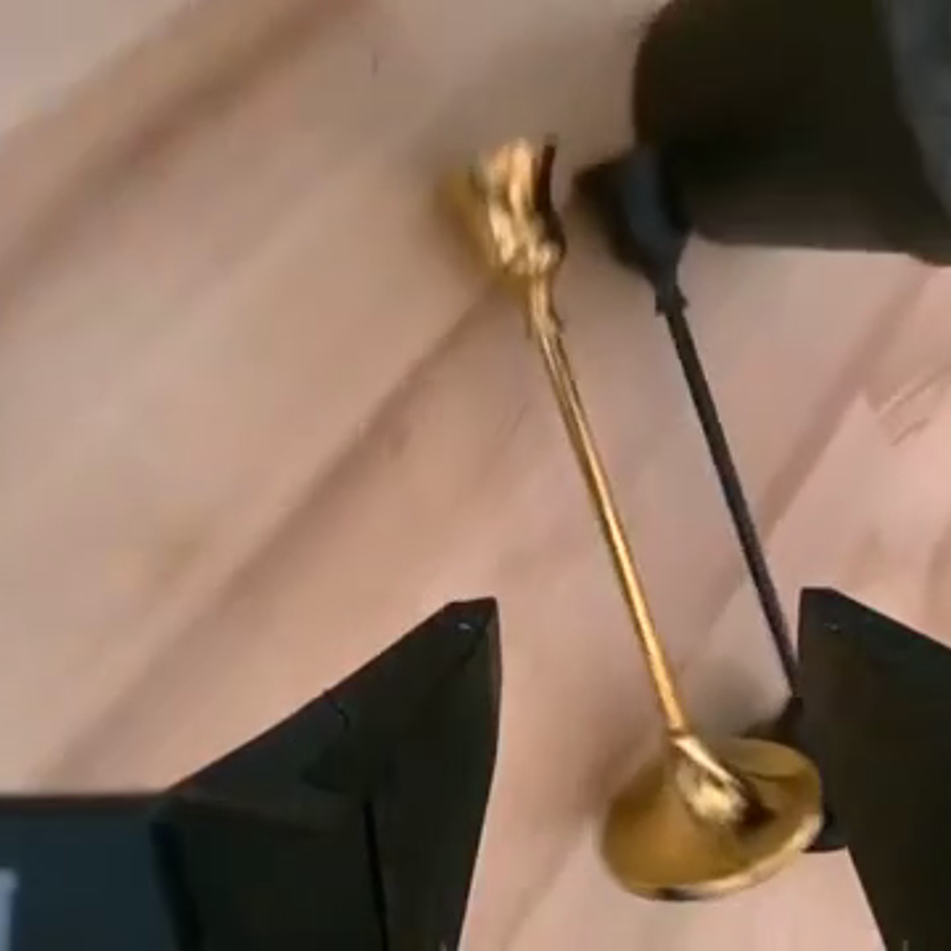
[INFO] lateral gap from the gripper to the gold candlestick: Right: 31 mm.
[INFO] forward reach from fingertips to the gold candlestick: 111 mm.
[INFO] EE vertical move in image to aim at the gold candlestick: Down.
